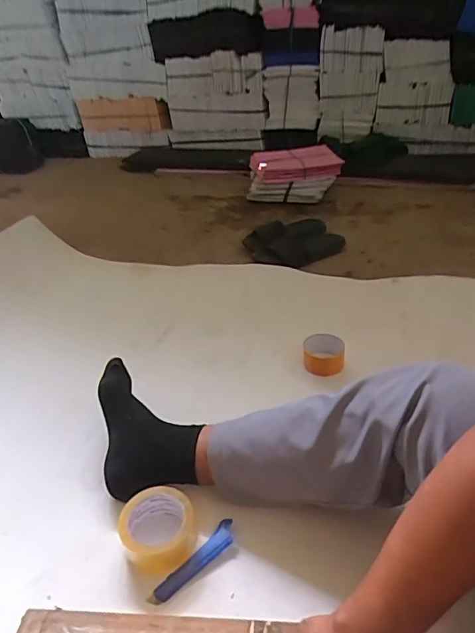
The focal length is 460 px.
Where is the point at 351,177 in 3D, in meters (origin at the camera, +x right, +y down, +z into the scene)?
(0.398, -0.486, 1.613)

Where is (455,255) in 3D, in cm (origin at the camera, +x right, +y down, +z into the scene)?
(61.5, -17.3, 130.2)

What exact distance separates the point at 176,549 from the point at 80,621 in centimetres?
13.6

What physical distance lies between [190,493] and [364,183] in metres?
1.253

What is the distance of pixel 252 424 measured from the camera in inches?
25.34

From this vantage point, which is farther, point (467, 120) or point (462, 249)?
point (467, 120)

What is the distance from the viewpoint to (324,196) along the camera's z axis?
1.593m

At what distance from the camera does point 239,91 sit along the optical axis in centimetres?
202.7

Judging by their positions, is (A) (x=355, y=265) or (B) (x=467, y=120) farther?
(B) (x=467, y=120)

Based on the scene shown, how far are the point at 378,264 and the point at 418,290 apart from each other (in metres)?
0.282

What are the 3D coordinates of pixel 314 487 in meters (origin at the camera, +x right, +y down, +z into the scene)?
(0.102, 0.224, 0.606)

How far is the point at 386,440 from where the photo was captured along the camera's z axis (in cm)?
54.3

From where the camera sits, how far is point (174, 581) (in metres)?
0.596

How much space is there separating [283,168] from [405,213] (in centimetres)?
44.5

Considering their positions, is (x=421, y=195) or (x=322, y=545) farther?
(x=421, y=195)

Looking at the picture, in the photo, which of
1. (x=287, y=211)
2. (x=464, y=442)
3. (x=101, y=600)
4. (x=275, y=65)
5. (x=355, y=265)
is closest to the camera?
(x=464, y=442)

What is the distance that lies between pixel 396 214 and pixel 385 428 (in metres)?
0.971

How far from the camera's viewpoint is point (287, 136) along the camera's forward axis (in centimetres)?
203.5

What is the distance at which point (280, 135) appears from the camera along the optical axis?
2.041m

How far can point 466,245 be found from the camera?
129.1cm

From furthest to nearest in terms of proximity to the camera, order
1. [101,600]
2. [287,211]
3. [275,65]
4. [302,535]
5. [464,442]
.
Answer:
[275,65]
[287,211]
[302,535]
[101,600]
[464,442]

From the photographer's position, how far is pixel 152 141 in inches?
80.34

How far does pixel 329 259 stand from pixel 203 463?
2.560 feet
